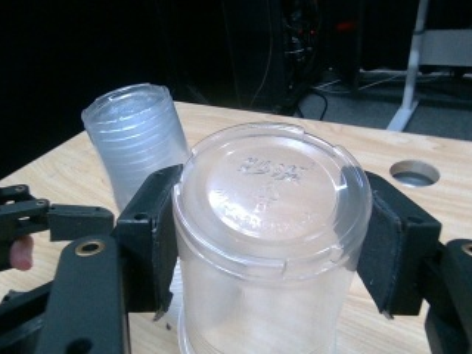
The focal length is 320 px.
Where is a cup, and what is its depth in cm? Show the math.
Location: (133, 129)
Opposite edges: (100, 157), (179, 123)
Size in pixels = √((179 − 100)² + (157 − 123)²) = 86 px
Actual size ≈ 4.7 cm
Depth = focal length × actual size ÷ size in pixels = 320 × 4.7 ÷ 86 = 17.5 cm
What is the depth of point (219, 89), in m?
1.684
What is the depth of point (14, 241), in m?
0.212
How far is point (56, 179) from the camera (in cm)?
48.4
